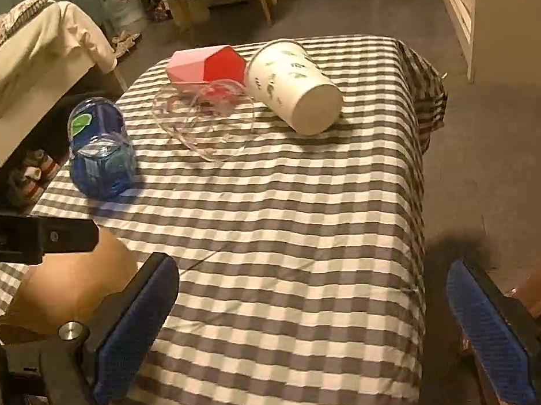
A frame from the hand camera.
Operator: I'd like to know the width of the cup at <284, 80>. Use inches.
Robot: Somewhere near 2.2 inches.
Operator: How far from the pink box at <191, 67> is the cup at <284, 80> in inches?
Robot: Around 5.4 inches.
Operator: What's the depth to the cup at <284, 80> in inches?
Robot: Its depth is about 12.0 inches.
